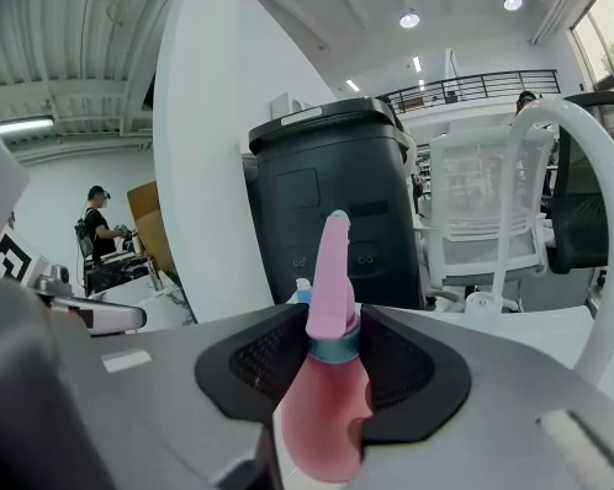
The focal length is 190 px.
how much further back is pixel (326,74) compared to the black bin seen at (326,202)
Give it in m. Answer in JSON.
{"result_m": 3.67}
how much further back is pixel (424,110) compared to pixel (430,235)
Give it in m. Answer in JSON.
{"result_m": 2.99}
how much further back is pixel (471,63) compared to pixel (467,177)
Give it in m. Answer in JSON.
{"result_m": 1.77}
Looking at this photo, what's the depth of pixel (243,298)? Give it in m. Answer in JSON.
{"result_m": 0.63}
Could you work out the distance between pixel (467,177) and the black bin seen at (326,202)? Give it in m. Answer in JSON.
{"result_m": 0.46}
what depth is pixel (243,257) at
Give it in m. Answer in JSON.
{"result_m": 0.63}
What distance is there between pixel (471,63) and pixel (424,110)? Give it in m. Answer in JSON.
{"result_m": 1.95}
